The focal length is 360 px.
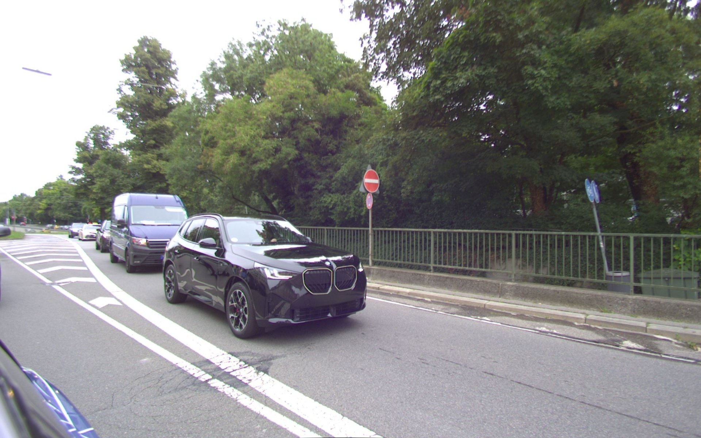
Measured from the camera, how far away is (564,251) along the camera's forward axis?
12097 mm

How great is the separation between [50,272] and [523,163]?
14847mm

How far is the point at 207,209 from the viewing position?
247 feet

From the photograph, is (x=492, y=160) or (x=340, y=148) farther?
(x=340, y=148)

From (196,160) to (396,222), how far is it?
52.9 ft

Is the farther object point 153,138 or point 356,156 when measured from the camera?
point 153,138

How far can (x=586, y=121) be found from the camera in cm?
1025

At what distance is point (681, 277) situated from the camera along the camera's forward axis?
9.32 meters

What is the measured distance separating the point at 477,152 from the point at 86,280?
1339cm

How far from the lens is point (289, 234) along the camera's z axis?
666 cm

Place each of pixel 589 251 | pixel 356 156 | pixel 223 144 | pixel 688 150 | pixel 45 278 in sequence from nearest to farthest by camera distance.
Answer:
1. pixel 688 150
2. pixel 45 278
3. pixel 589 251
4. pixel 356 156
5. pixel 223 144

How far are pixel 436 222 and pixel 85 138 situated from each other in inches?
2305

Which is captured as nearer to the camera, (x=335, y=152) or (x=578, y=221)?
(x=578, y=221)

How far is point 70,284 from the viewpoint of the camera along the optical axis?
9054mm

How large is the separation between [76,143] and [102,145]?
3215 mm

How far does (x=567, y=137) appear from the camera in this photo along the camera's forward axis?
407 inches

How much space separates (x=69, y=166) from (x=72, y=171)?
1.16 m

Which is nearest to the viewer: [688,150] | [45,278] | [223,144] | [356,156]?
[688,150]

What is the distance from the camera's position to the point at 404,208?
15.9 metres

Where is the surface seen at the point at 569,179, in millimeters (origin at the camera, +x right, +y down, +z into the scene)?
(7442, -1240, 12067)

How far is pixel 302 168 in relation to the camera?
1931cm

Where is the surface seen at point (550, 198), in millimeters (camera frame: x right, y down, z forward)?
(8176, -735, 14505)

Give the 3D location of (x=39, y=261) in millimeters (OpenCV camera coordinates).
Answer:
(-12346, 1727, 14743)
